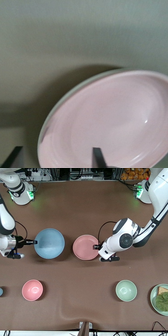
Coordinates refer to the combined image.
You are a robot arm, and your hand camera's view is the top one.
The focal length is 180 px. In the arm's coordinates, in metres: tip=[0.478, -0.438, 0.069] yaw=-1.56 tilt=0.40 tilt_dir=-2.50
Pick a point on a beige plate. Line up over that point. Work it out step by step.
Beige plate: at (68, 95)
Spot straight below the gripper: (50, 135)
Offset right in the image ≈ 0.022 m
Offset up in the image ≈ 0.049 m
Image right, in the arm's axes = (cos(yaw), sin(yaw)) = (cos(-1.56), sin(-1.56)) = (0.011, -1.000)
Image up, in the arm's axes = (-sin(yaw), cos(yaw)) = (1.000, 0.011)
Move = offset right × image right + offset up × image up = 0.022 × (0.011, -1.000) + 0.049 × (1.000, 0.011) = (0.049, -0.021) m
Target = tip + move = (0.478, -0.438) + (0.049, -0.021) = (0.527, -0.459) m
Distance to move = √(0.049² + (-0.021)²) = 0.053 m
Lined up before the move (within 0.02 m)? 0.053 ≥ 0.02, so no
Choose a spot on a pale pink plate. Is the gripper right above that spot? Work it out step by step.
Pale pink plate: at (121, 125)
Spot straight below the gripper: (50, 135)
Offset right in the image ≈ 0.097 m
Offset up in the image ≈ -0.009 m, after correcting for the viewing angle (in raw pixels, the point is above the landing spot)
Image right, in the arm's axes = (cos(yaw), sin(yaw)) = (cos(-1.56), sin(-1.56)) = (0.011, -1.000)
Image up, in the arm's axes = (-sin(yaw), cos(yaw)) = (1.000, 0.011)
Move = offset right × image right + offset up × image up = 0.097 × (0.011, -1.000) + (-0.009) × (1.000, 0.011) = (-0.008, -0.097) m
Target = tip + move = (0.478, -0.438) + (-0.008, -0.097) = (0.470, -0.535) m
Distance to move = √((-0.008)² + (-0.097)²) = 0.097 m
Lined up (within 0.02 m)? 0.097 ≥ 0.02, so no
